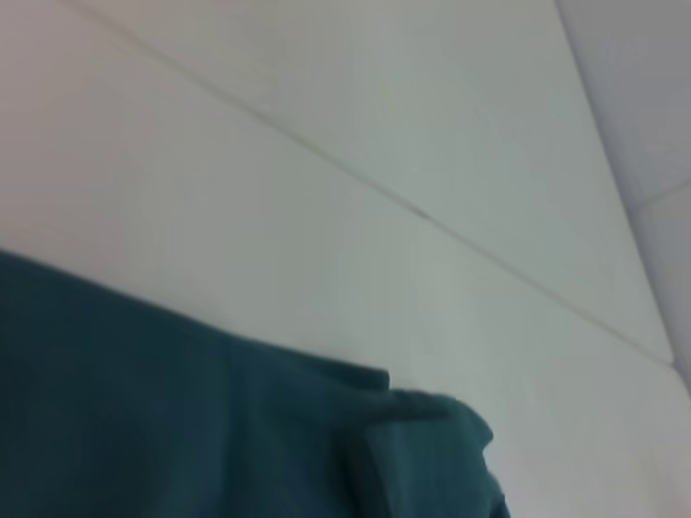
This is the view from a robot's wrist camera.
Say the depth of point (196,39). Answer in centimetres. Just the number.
41.0
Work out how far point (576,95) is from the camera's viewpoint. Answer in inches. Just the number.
39.3
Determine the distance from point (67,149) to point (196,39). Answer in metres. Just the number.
0.122
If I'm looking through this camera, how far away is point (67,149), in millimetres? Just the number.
310
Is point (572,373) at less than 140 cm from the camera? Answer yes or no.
yes
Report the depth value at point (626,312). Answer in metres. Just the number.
0.791
